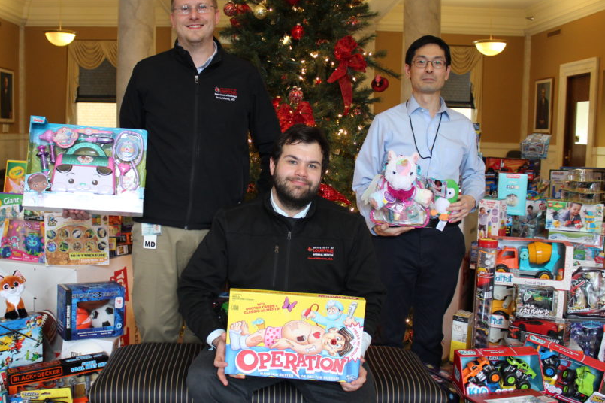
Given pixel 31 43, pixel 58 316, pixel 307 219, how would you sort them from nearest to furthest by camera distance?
pixel 307 219
pixel 58 316
pixel 31 43

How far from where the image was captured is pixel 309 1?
4124mm

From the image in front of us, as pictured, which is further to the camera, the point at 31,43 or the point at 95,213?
the point at 31,43

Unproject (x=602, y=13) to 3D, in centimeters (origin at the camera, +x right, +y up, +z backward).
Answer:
(467, 293, -1008)

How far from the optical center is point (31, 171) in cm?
238

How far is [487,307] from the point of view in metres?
3.19

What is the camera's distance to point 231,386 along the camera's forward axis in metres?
2.19

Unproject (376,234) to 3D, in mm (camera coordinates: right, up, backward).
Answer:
(338, -149, -2903)

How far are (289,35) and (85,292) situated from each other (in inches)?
83.0

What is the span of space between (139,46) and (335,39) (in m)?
3.80

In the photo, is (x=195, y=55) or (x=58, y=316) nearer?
(x=195, y=55)

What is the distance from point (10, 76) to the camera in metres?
12.2

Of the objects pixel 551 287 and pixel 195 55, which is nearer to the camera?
pixel 195 55

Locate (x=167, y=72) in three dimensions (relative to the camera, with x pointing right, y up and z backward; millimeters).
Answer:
(-550, 527, -2537)

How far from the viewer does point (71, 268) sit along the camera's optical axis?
352 centimetres

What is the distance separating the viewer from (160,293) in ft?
8.62

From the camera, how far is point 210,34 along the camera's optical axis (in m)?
2.49

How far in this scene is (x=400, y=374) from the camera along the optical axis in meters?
2.49

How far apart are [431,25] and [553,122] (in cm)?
568

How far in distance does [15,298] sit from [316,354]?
5.78ft

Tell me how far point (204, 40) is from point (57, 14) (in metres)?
11.6

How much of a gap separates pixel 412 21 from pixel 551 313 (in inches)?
186

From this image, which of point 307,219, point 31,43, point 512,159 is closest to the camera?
point 307,219
